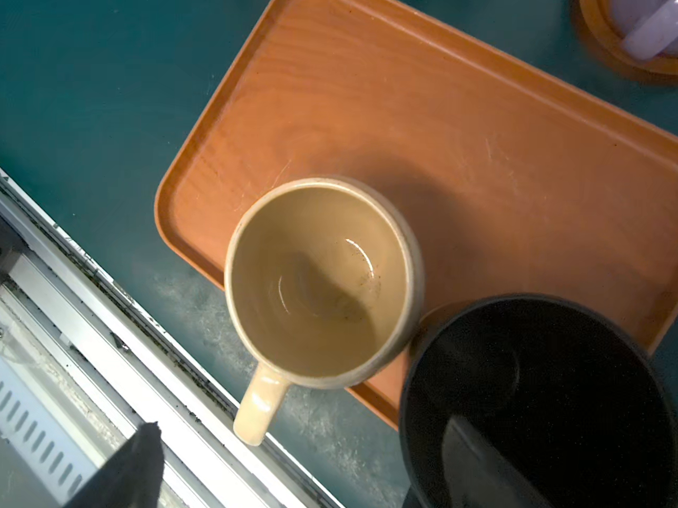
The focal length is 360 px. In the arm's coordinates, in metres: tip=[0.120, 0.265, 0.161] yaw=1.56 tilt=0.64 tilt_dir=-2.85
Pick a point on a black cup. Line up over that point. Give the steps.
Black cup: at (526, 364)
Spot straight below the gripper: (322, 384)
Error right in the picture ≈ 0.103 m
Error up in the picture ≈ 0.000 m
Picture right, in the arm's axes = (cos(yaw), sin(yaw)) = (cos(1.56), sin(1.56)) = (0.011, 1.000)
Picture up, in the arm's axes = (-sin(yaw), cos(yaw)) = (-1.000, 0.011)
Move = error right × picture right + error up × picture up = 0.103 × (0.011, 1.000) + 0.000 × (-1.000, 0.011) = (0.001, 0.103) m
Target = tip + move = (0.120, 0.265) + (0.001, 0.103) = (0.121, 0.368) m
Distance to move = √(0.001² + 0.103²) = 0.103 m
Lined up already (within 0.02 m)? 0.103 ≥ 0.02, so no
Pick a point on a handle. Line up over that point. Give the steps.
Handle: at (266, 390)
Spot straight below the gripper: (322, 384)
Error right in the picture ≈ -0.027 m
Error up in the picture ≈ -0.005 m
Picture right, in the arm's axes = (cos(yaw), sin(yaw)) = (cos(1.56), sin(1.56)) = (0.011, 1.000)
Picture up, in the arm's axes = (-sin(yaw), cos(yaw)) = (-1.000, 0.011)
Move = error right × picture right + error up × picture up = -0.027 × (0.011, 1.000) + (-0.005) × (-1.000, 0.011) = (0.005, -0.027) m
Target = tip + move = (0.120, 0.265) + (0.005, -0.027) = (0.125, 0.238) m
Distance to move = √(0.005² + (-0.027)²) = 0.027 m
Lined up already (within 0.02 m)? 0.027 ≥ 0.02, so no
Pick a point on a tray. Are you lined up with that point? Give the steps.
Tray: at (547, 195)
Spot straight below the gripper: (322, 384)
Error right in the picture ≈ 0.131 m
Error up in the picture ≈ 0.092 m
Picture right, in the arm's axes = (cos(yaw), sin(yaw)) = (cos(1.56), sin(1.56)) = (0.011, 1.000)
Picture up, in the arm's axes = (-sin(yaw), cos(yaw)) = (-1.000, 0.011)
Move = error right × picture right + error up × picture up = 0.131 × (0.011, 1.000) + 0.092 × (-1.000, 0.011) = (-0.091, 0.132) m
Target = tip + move = (0.120, 0.265) + (-0.091, 0.132) = (0.029, 0.397) m
Distance to move = √((-0.091)² + 0.132²) = 0.160 m
Lined up (within 0.02 m)? 0.160 ≥ 0.02, so no
